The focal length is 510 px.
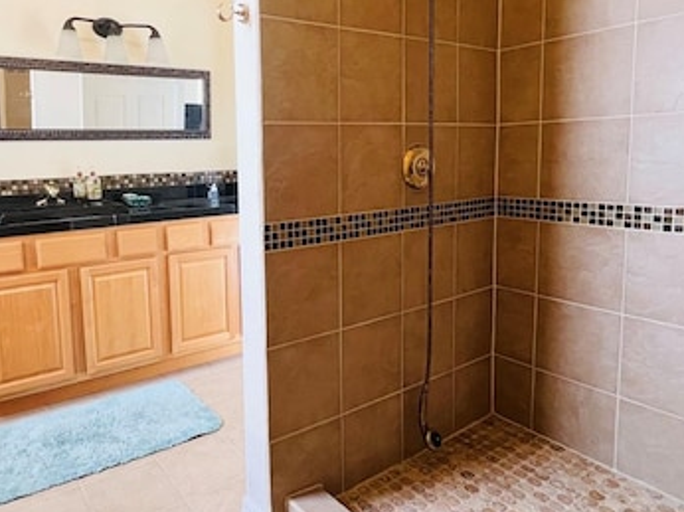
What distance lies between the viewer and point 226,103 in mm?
3105

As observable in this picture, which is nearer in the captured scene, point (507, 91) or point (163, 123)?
point (507, 91)

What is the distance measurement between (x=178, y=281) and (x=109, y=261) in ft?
1.27

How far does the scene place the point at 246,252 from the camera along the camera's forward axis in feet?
4.89

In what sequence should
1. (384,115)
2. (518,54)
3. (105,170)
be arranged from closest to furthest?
(384,115), (518,54), (105,170)

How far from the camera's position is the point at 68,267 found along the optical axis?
221 cm

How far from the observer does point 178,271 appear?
2590 mm

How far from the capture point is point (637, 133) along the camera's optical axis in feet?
5.60

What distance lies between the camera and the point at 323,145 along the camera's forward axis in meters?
1.49

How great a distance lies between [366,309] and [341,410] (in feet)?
1.07

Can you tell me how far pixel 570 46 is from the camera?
1.79 metres

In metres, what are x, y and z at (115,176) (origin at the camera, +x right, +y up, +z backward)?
(-1.31, 0.46, -2.74)

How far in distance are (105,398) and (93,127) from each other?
4.73 feet

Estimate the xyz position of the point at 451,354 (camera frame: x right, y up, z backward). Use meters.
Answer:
(0.38, -0.35, -2.04)

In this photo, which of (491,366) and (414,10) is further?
(491,366)

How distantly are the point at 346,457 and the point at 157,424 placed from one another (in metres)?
0.93

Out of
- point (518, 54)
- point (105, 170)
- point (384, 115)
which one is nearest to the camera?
point (384, 115)

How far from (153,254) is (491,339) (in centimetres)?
158

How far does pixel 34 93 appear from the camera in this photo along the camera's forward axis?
2.38 m

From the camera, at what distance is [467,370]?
212 centimetres

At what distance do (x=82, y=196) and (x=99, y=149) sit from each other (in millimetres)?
288

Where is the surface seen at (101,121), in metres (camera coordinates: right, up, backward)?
(-1.36, 0.76, -2.63)

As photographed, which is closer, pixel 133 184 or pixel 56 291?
pixel 56 291
